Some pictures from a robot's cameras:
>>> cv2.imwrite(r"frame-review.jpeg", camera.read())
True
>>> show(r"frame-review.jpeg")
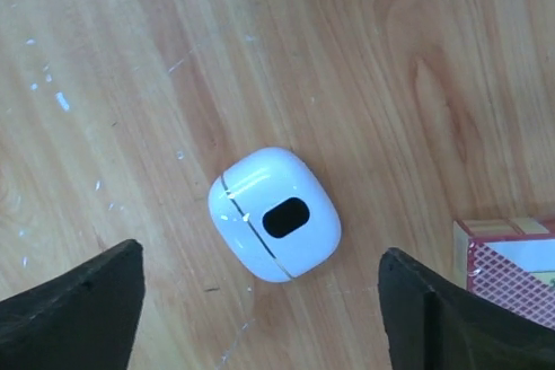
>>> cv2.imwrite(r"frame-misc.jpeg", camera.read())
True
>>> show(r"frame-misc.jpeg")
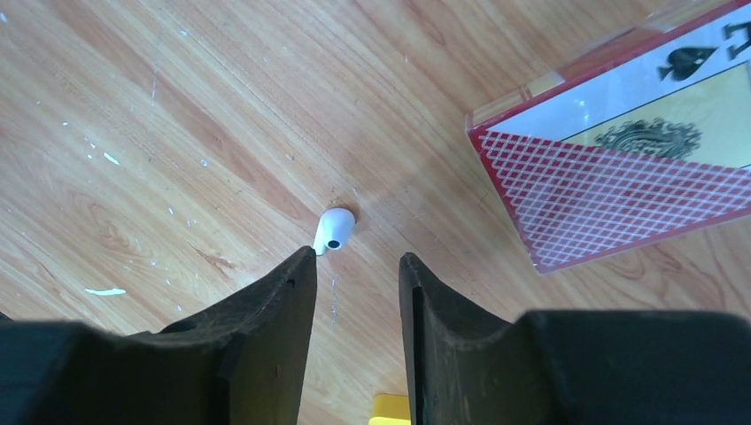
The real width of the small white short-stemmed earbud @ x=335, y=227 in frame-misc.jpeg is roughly 15mm.
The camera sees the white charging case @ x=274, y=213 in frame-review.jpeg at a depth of 190mm.
